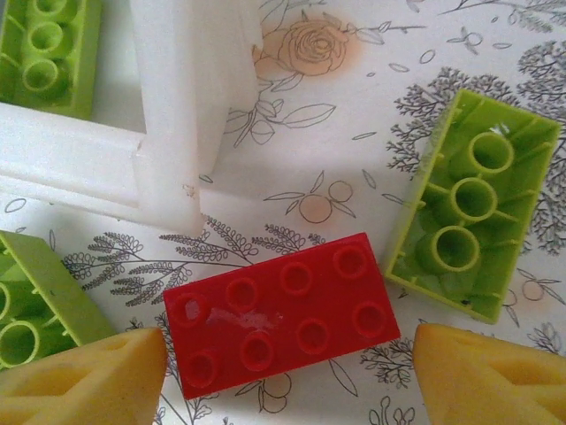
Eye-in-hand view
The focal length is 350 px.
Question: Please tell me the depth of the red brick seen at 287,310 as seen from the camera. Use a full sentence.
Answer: The red brick seen at 287,310 has a depth from the camera of 8.7 cm.

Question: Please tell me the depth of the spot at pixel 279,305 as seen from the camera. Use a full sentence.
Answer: The spot at pixel 279,305 has a depth from the camera of 8.7 cm.

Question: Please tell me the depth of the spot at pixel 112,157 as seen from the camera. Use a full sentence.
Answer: The spot at pixel 112,157 has a depth from the camera of 8.8 cm.

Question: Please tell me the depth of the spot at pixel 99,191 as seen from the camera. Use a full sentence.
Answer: The spot at pixel 99,191 has a depth from the camera of 9.5 cm.

